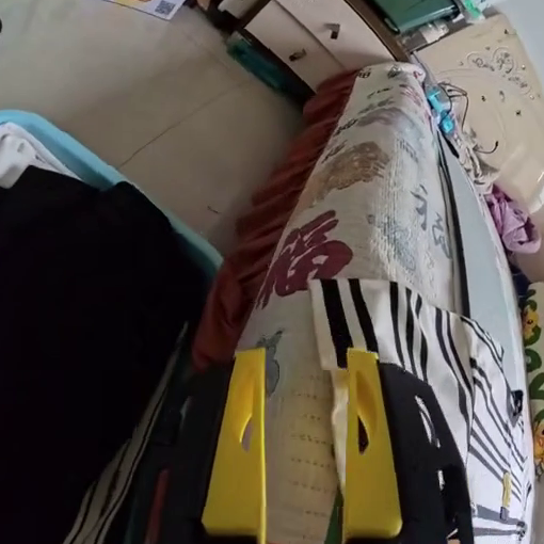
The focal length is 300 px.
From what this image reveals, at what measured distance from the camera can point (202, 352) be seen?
10.43 inches

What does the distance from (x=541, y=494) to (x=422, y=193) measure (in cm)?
186.4

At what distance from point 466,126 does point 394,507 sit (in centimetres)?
156.1

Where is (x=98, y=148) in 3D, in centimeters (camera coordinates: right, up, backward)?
(-38.7, 29.3, -60.5)

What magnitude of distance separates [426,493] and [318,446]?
0.091 meters

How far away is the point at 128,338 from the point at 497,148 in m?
1.823

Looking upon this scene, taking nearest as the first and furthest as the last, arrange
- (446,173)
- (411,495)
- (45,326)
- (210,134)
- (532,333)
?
(411,495) → (45,326) → (446,173) → (210,134) → (532,333)

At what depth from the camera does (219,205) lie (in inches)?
29.60

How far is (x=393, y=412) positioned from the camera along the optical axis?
0.078m

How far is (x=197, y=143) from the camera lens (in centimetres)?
78.9

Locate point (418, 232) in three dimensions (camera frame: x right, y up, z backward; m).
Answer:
(0.178, 0.056, -0.346)

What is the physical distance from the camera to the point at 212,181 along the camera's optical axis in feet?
2.525

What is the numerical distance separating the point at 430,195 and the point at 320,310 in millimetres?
373

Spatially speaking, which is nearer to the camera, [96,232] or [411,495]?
[411,495]

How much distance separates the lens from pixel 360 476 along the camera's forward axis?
60 millimetres

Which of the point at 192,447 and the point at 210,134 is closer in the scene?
the point at 192,447

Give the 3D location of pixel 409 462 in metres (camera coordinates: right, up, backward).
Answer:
(0.035, -0.048, -0.061)

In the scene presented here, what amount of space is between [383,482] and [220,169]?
833mm

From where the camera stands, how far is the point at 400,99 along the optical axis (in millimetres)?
645

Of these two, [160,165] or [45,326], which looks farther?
[160,165]

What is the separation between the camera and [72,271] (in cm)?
23.1

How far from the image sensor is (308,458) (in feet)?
0.430

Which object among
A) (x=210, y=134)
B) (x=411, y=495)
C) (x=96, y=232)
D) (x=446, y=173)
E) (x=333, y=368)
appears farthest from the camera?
(x=210, y=134)
